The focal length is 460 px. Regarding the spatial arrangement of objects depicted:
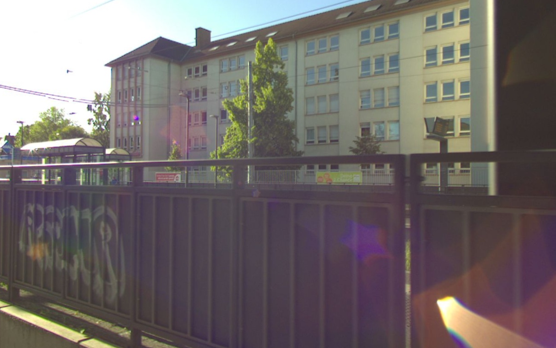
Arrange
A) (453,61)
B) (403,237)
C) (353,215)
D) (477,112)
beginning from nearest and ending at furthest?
(403,237) < (353,215) < (477,112) < (453,61)

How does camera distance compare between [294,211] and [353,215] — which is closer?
[353,215]

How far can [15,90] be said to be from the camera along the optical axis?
80.2 feet

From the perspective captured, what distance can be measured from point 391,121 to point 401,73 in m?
4.53

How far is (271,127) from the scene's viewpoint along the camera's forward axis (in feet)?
142

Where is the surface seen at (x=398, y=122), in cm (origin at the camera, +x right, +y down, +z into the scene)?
(1148, -484, 4634)

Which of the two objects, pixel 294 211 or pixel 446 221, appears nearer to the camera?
pixel 446 221

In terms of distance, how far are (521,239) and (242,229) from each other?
6004 mm

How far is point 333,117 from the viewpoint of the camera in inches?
1958

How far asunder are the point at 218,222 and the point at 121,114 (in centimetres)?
5192

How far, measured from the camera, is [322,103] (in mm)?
50735

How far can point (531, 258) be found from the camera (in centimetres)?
871

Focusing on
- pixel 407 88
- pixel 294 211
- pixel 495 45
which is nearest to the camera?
pixel 495 45

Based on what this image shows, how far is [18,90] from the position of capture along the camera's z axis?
24.6 meters

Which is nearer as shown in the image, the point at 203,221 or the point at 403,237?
the point at 403,237

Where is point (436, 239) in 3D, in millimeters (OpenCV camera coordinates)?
(3412, 1394, 10622)

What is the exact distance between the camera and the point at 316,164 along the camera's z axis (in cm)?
5094

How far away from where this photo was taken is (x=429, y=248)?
957cm

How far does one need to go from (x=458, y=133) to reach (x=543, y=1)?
146ft

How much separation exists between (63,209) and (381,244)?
14784 mm

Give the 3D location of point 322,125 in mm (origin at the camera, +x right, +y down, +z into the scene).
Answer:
(4675, -5147, 50503)

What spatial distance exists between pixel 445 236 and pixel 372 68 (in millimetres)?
39317

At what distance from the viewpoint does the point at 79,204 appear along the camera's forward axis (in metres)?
18.5
